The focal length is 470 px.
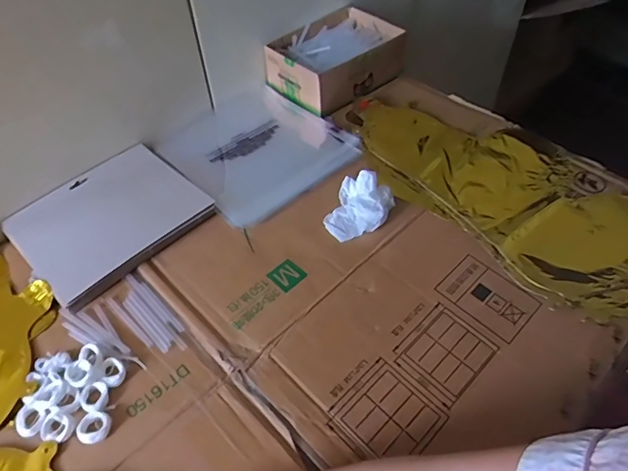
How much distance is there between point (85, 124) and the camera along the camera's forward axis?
633 mm

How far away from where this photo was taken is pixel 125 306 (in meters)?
0.504

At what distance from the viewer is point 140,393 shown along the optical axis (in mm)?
444

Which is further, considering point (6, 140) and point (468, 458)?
point (6, 140)

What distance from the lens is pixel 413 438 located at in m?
0.417

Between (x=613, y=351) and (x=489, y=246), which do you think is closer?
(x=613, y=351)

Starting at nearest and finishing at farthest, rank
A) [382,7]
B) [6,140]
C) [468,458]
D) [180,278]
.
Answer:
[468,458] → [180,278] → [6,140] → [382,7]

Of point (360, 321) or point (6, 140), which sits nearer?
point (360, 321)

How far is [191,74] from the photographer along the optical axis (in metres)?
0.666

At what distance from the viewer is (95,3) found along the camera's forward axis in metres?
0.571

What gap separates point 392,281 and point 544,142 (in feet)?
1.164

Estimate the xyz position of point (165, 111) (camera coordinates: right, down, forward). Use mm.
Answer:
(-210, -175, 670)

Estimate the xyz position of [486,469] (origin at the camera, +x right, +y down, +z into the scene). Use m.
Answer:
(0.106, 0.145, 0.292)

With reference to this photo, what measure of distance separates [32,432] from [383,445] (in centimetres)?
30.8

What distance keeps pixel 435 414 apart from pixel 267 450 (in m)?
0.153

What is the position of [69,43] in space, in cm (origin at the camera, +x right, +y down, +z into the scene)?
(-30.1, -23.6, 58.2)

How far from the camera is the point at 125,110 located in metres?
0.648

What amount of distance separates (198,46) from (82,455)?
509mm

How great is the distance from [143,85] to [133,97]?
0.072ft

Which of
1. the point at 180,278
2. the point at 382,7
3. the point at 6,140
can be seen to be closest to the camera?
the point at 180,278

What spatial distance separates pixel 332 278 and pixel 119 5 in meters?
0.423

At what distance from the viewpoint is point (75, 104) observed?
2.026 feet

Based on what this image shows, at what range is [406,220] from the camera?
0.581 metres
